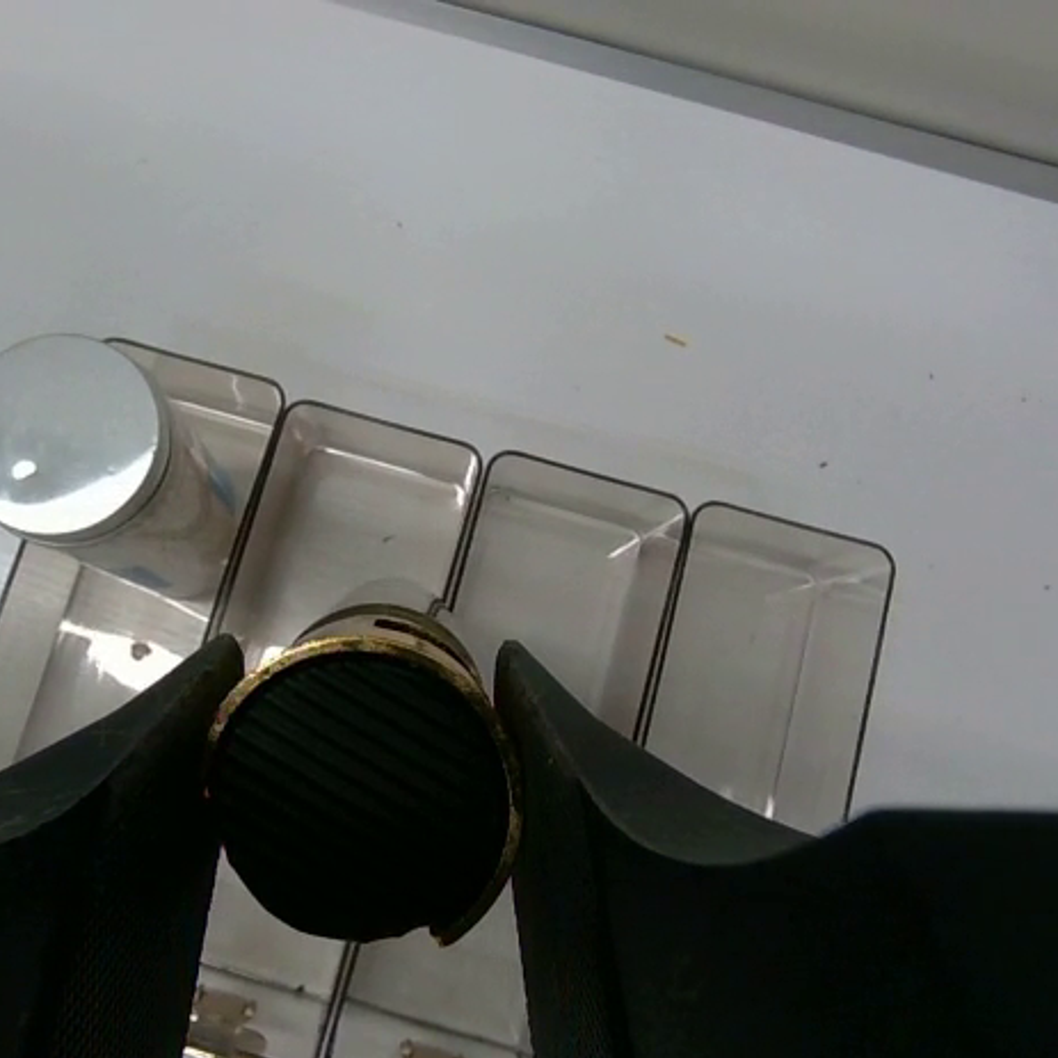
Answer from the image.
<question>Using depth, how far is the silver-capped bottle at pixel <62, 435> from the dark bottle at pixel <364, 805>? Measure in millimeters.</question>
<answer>168 mm.</answer>
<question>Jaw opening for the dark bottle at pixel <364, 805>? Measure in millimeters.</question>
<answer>37 mm.</answer>
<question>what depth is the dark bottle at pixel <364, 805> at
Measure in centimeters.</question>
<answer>11.0 cm.</answer>
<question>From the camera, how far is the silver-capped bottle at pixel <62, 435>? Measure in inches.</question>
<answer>9.5 in.</answer>
